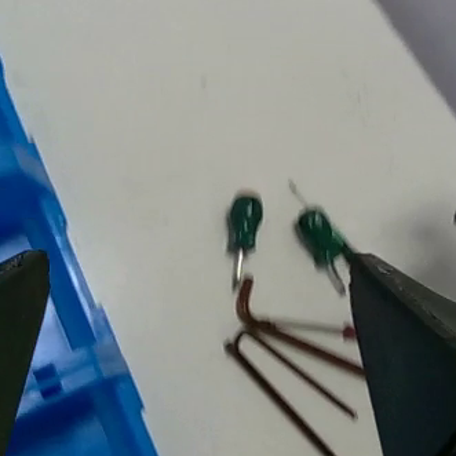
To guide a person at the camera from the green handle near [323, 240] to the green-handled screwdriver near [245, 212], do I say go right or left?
left
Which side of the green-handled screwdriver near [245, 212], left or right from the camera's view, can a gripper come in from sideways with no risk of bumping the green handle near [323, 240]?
left
